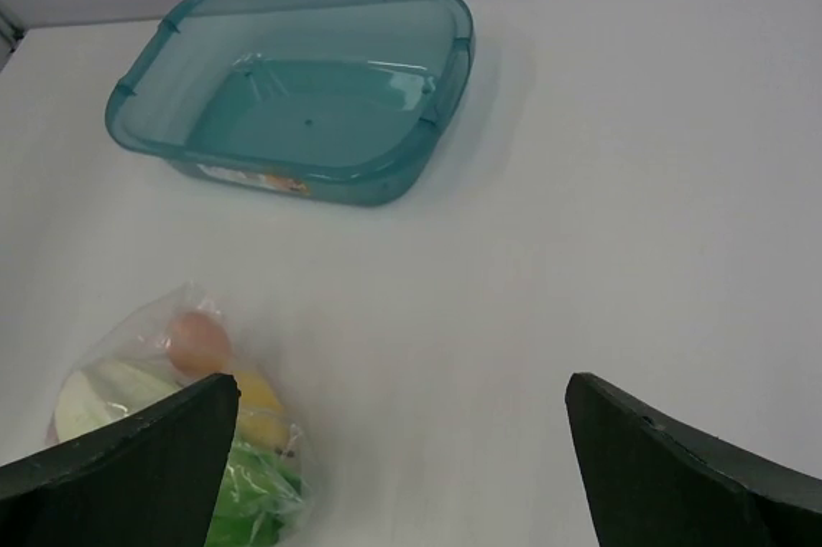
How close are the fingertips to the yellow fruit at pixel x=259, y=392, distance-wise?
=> About 299 millimeters.
